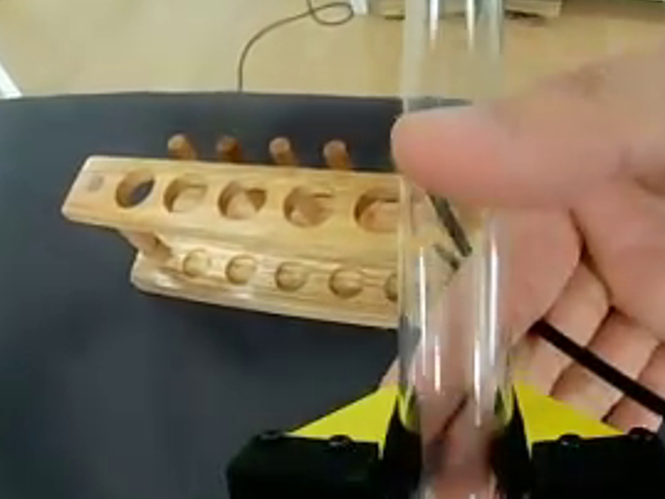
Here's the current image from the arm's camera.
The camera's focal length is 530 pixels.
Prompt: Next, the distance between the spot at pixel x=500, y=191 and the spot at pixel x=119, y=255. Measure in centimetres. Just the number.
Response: 29.7

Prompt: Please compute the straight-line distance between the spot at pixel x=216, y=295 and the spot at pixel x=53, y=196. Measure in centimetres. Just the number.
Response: 18.9

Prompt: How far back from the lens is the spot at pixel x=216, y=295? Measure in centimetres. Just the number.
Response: 28.6

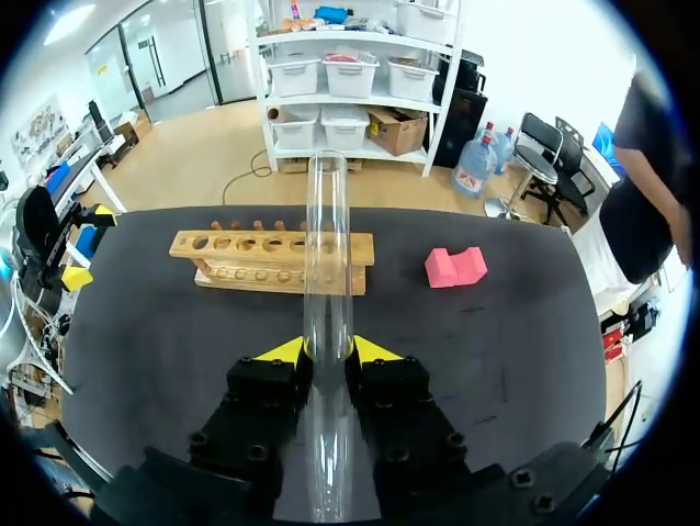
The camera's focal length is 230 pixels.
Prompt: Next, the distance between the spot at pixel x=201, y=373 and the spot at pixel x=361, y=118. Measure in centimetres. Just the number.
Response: 154.0

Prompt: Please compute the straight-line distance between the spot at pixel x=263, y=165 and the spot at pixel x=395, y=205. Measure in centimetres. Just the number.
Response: 106.9

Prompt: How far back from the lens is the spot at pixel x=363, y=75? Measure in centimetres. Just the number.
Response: 93.7

